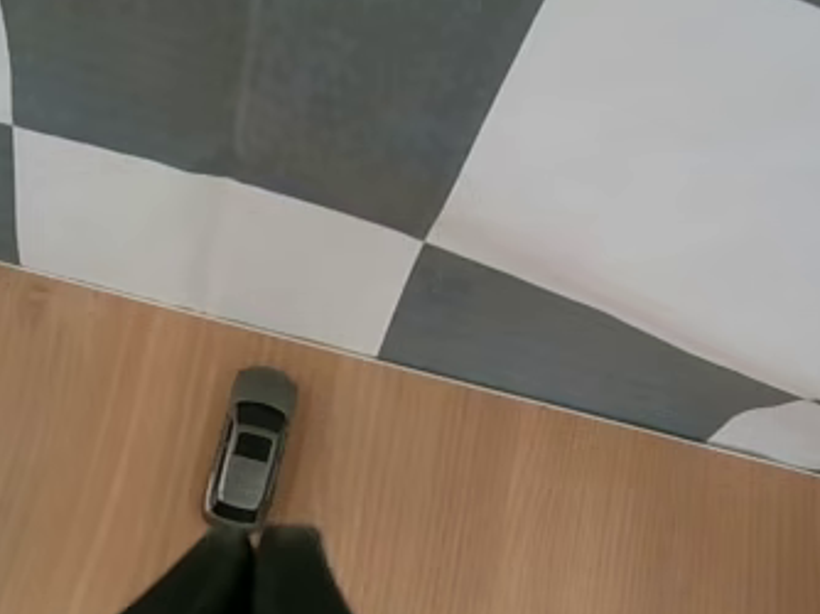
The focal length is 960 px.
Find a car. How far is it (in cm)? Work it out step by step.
Pixel: (261, 408)
Opposite edges: (221, 440), (281, 455)
Size in pixels = √((281 - 221)² + (455 - 440)²) = 62 px
Actual size ≈ 2.4 cm
Depth = focal length · actual size / size in pixels = 960 · 2.4 / 62 = 37.2 cm
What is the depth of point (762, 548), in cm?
42.2
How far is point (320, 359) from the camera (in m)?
0.415
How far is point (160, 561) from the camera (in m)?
0.375
